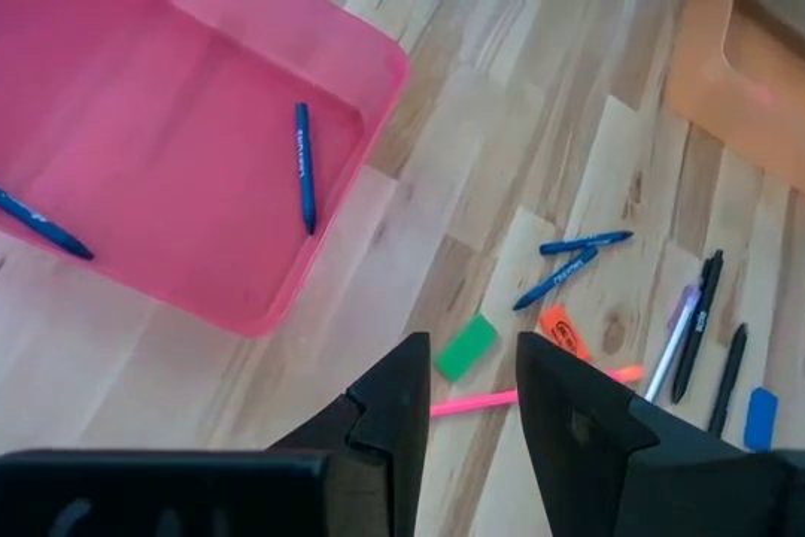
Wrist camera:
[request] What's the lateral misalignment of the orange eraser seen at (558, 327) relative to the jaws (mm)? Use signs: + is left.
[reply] -75
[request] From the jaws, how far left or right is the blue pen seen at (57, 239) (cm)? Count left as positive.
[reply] 21.1
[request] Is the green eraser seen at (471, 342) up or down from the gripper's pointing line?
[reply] down
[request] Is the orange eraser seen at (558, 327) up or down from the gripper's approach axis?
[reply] down
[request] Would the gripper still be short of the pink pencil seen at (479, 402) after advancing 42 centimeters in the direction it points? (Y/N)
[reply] N
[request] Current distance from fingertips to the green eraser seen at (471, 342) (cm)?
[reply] 21.6
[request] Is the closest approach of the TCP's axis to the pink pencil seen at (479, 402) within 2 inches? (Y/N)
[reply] N
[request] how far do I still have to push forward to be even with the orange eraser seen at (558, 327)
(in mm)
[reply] 214
